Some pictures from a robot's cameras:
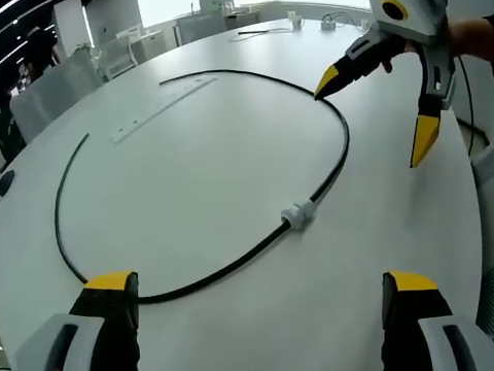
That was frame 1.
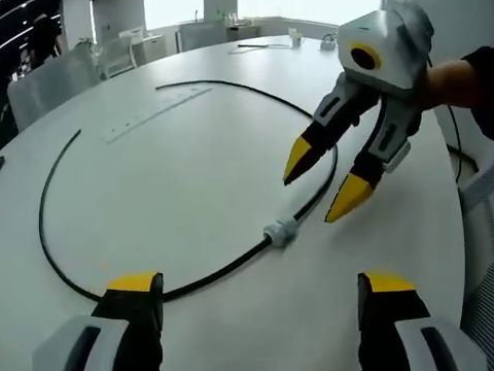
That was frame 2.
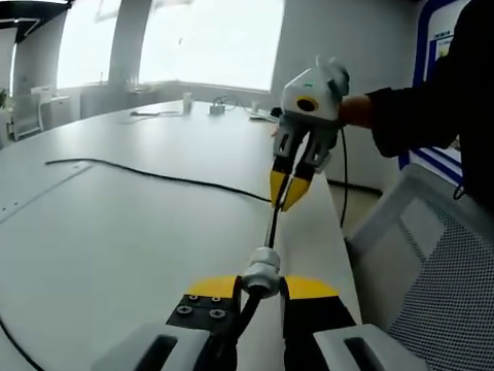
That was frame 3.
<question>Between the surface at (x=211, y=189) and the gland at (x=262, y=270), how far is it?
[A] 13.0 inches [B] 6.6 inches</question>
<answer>A</answer>
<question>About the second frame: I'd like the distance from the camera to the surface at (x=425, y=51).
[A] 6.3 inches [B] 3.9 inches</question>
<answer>B</answer>
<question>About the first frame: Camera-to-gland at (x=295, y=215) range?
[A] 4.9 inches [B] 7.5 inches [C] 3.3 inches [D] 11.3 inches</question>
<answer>B</answer>
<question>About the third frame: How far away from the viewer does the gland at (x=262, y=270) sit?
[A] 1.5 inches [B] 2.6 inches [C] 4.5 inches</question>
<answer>C</answer>
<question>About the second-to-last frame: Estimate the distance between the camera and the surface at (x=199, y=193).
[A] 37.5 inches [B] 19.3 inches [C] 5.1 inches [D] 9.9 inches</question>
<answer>D</answer>
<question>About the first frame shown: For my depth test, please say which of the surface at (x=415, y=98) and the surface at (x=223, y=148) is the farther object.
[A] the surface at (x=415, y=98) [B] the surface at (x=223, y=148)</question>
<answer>A</answer>
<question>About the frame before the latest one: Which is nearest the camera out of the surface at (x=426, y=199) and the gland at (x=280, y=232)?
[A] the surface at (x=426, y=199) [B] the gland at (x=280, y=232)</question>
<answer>B</answer>
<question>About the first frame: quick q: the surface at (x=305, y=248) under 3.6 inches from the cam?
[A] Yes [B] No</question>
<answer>B</answer>
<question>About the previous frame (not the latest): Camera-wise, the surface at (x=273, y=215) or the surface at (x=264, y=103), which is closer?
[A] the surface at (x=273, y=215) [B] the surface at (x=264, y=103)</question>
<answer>A</answer>
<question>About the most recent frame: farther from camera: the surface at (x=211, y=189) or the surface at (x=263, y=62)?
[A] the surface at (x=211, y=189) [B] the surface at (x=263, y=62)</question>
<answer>B</answer>
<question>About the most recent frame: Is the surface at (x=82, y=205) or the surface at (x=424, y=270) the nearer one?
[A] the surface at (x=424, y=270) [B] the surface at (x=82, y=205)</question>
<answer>A</answer>
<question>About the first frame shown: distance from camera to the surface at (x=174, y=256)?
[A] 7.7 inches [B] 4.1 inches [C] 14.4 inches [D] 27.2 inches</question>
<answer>A</answer>
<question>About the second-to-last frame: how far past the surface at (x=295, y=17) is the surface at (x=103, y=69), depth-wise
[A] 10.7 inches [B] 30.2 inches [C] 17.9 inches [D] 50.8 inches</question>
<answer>C</answer>
